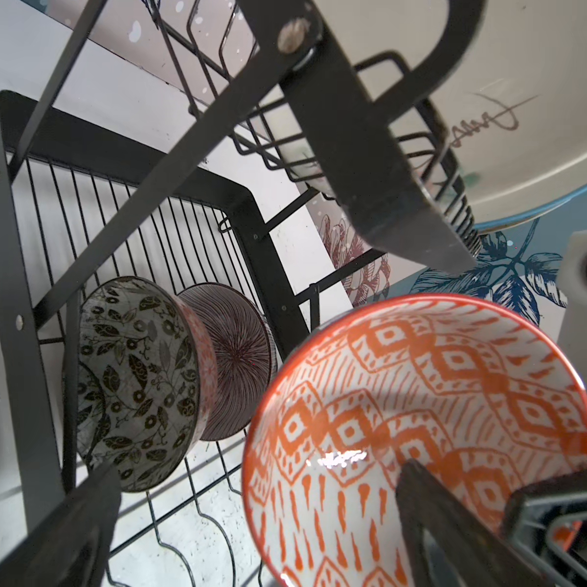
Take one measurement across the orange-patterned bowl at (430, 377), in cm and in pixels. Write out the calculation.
True size ≈ 11.3 cm
Opposite edges: (251, 531), (548, 338)
Apparent size = √((548 - 251)² + (531 - 338)²) = 354 px
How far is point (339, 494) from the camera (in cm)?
14.8
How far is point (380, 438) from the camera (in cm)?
15.5
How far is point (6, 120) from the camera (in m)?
0.22
